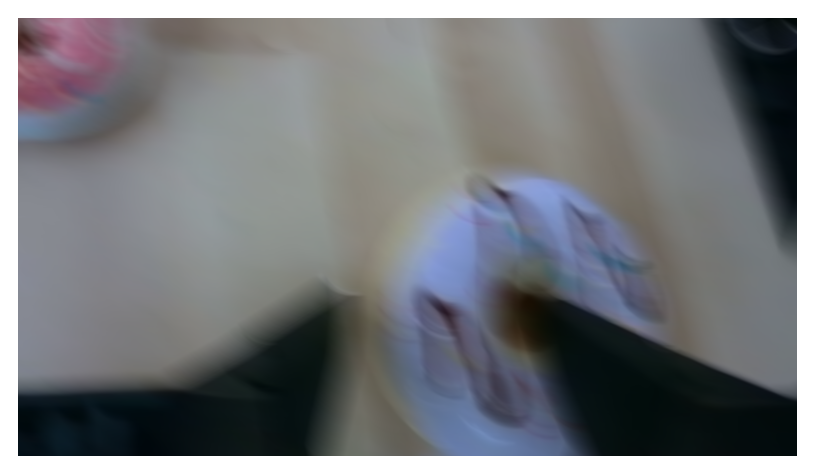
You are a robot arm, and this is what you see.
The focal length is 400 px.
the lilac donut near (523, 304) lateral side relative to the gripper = right
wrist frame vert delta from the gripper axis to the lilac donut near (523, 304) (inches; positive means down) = -0.1
